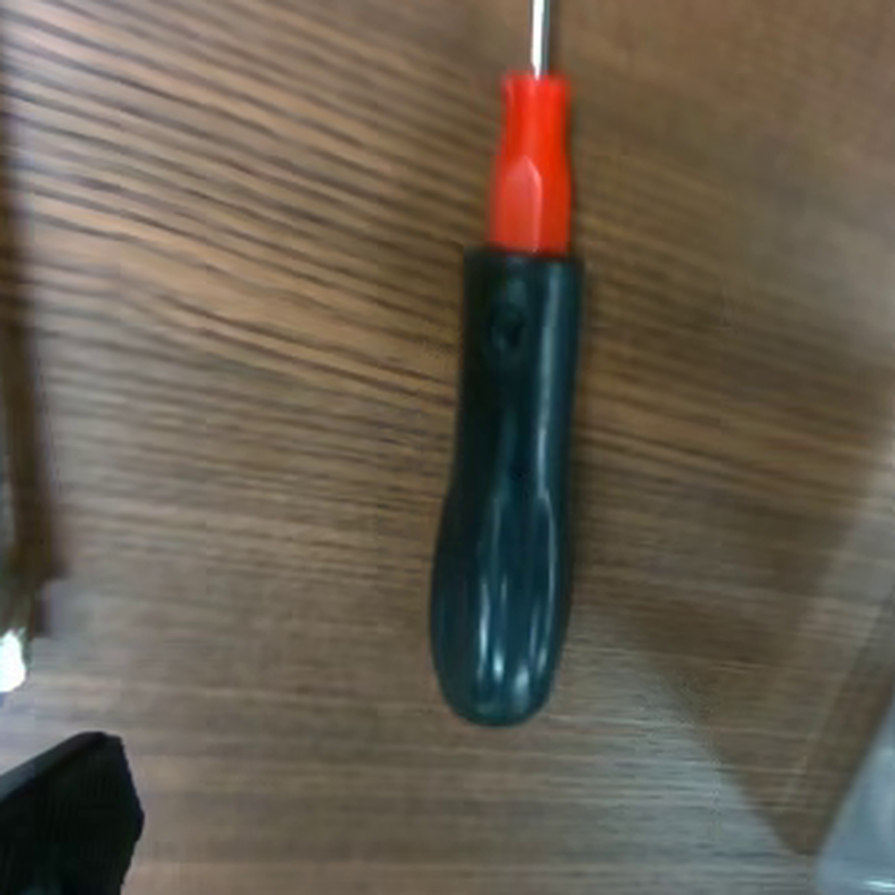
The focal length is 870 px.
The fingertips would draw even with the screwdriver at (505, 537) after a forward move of 0.04 m.
